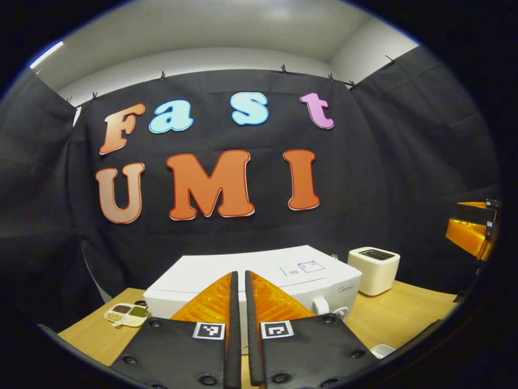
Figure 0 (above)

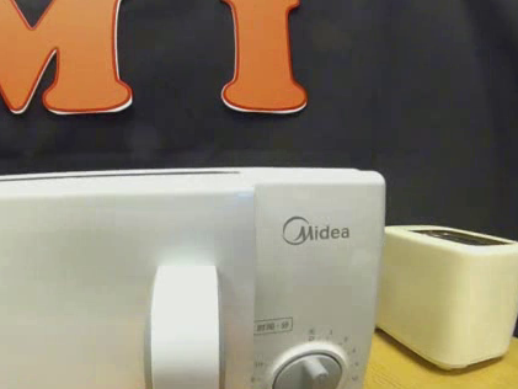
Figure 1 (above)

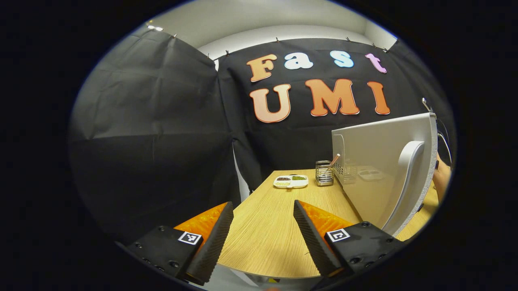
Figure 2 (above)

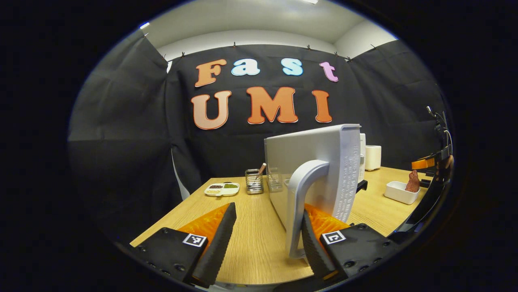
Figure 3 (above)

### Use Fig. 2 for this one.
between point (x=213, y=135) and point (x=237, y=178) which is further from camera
point (x=237, y=178)

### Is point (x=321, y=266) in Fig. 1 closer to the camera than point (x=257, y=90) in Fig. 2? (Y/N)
Y

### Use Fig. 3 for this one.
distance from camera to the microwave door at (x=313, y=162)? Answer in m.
0.120

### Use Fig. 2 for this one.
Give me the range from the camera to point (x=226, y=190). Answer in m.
0.879

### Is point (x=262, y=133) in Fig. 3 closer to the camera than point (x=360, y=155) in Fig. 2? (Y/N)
N

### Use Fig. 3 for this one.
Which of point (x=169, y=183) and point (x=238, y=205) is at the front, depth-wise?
point (x=238, y=205)

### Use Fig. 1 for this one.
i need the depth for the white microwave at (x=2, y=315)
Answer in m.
0.121

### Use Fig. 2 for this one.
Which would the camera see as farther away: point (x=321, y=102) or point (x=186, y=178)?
point (x=321, y=102)

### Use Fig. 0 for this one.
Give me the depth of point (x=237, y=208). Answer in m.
0.722

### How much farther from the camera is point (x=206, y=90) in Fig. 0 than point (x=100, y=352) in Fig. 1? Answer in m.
0.639

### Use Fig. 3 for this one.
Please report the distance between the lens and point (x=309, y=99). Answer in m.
0.883

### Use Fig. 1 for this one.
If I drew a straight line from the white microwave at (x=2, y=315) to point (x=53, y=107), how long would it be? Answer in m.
0.582

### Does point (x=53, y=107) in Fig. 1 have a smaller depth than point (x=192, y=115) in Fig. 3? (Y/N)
Y

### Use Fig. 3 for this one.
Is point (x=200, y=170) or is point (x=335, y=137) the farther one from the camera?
point (x=200, y=170)

